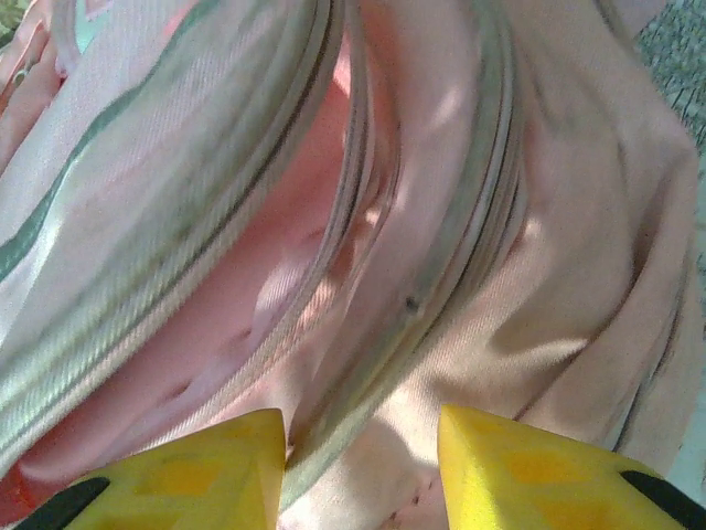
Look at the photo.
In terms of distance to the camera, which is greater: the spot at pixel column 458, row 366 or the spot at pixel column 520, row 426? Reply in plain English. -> Of the spot at pixel column 458, row 366 and the spot at pixel column 520, row 426, the more distant from the viewpoint is the spot at pixel column 458, row 366.
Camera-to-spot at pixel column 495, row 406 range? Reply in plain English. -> The depth of the spot at pixel column 495, row 406 is 11.3 cm.
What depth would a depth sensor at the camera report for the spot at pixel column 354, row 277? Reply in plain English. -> In camera coordinates, the spot at pixel column 354, row 277 has a depth of 10.5 cm.
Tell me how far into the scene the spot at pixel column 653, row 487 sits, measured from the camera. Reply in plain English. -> The distance between the lens and the spot at pixel column 653, row 487 is 5.9 cm.
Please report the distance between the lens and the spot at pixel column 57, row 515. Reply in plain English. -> Judging by eye, the spot at pixel column 57, row 515 is 5.6 cm from the camera.
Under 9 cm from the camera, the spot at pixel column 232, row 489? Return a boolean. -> true
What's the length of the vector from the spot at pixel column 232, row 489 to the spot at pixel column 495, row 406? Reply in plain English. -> As the crow flies, the spot at pixel column 232, row 489 to the spot at pixel column 495, row 406 is 7.5 cm.
